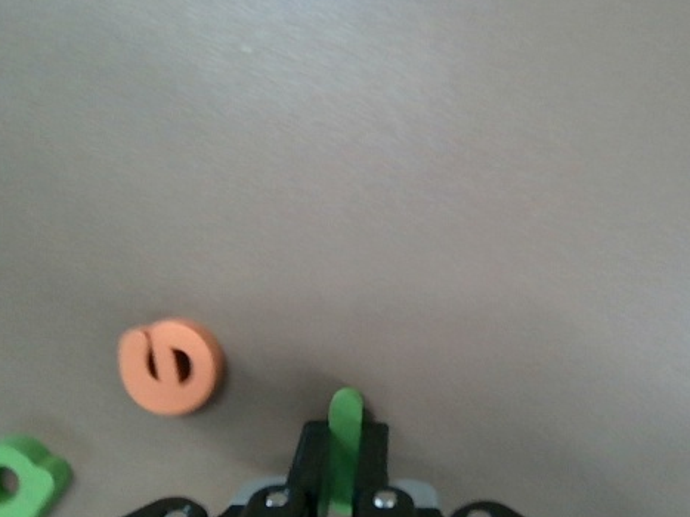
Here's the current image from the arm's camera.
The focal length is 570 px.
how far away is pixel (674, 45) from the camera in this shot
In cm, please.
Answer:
14.8
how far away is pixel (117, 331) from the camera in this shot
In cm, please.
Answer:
16.6
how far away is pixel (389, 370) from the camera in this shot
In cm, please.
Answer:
16.0
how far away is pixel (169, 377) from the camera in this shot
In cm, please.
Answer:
15.8
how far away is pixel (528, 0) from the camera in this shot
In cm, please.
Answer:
15.0
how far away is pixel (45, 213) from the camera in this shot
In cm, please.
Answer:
16.5
